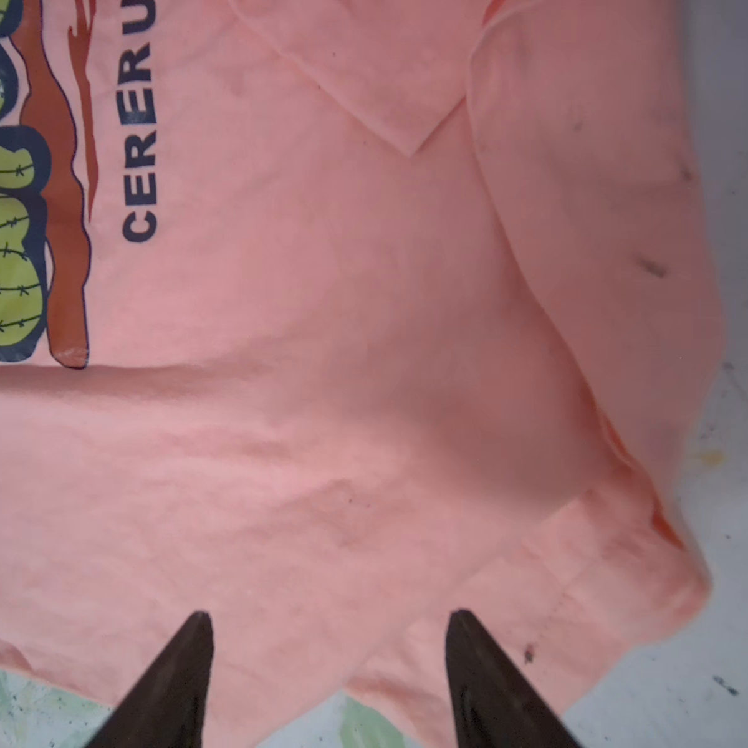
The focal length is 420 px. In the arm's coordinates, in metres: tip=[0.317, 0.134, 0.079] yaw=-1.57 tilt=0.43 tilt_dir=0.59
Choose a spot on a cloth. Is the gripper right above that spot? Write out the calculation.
Cloth: pixel (231, 307)
Where the gripper would land: (369, 516)
Offset right in the image ≈ -0.053 m
Offset up in the image ≈ 0.073 m
Image right, in the arm's axes = (cos(yaw), sin(yaw)) = (cos(-1.57), sin(-1.57)) = (0.001, -1.000)
Image up, in the arm's axes = (-sin(yaw), cos(yaw)) = (1.000, 0.001)
Move = offset right * image right + offset up * image up = -0.053 * (0.001, -1.000) + 0.073 * (1.000, 0.001) = (0.073, 0.053) m
Target = tip + move = (0.317, 0.134) + (0.073, 0.053) = (0.390, 0.187) m
Distance to move = sqrt(0.073^2 + 0.053^2) = 0.090 m
Lined up (within 0.02 m)? 0.090 >= 0.02, so no
